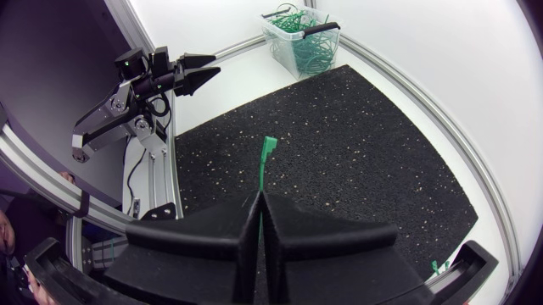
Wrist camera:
Query: Calculate the distance from the spot at (375,102) to the spot at (249,52). I need it in inches. Number only.
Result: 21.4
Query: Say which is nearer to the lens: the spot at (159,86) or the spot at (236,125).
Result: spot at (159,86)
Query: What's the camera depth reading for the spot at (155,73)? I need it in inches. Number only.
Result: 13.4
Query: What's the depth of the spot at (412,138) in this frame? I need it in inches. Number only.
Result: 14.0
